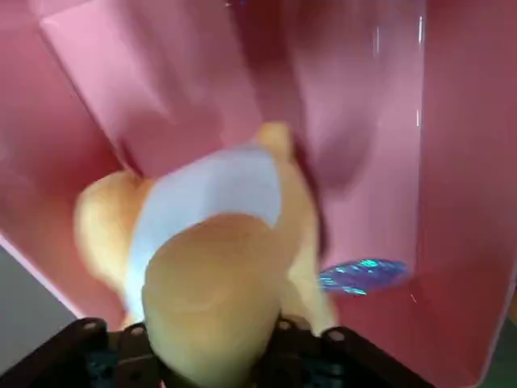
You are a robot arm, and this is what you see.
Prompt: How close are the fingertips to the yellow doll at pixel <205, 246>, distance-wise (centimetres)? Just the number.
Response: 5.9

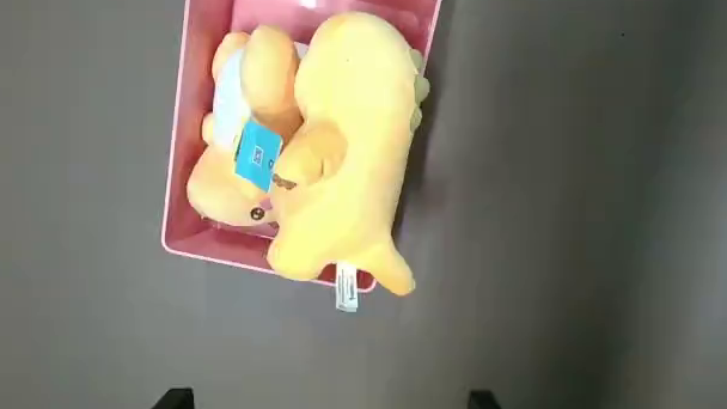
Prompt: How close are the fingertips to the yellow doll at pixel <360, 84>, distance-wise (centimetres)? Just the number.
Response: 30.9

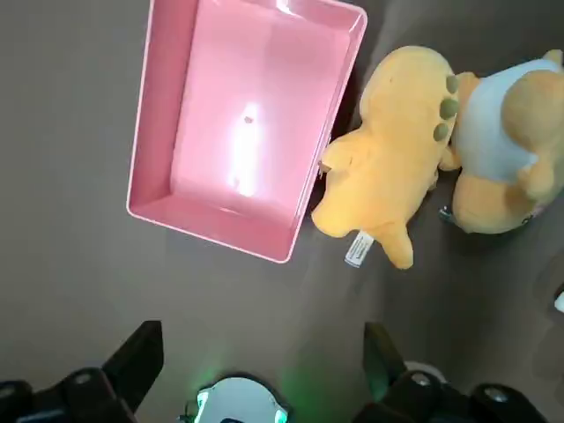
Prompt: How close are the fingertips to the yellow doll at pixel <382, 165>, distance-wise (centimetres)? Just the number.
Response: 29.0

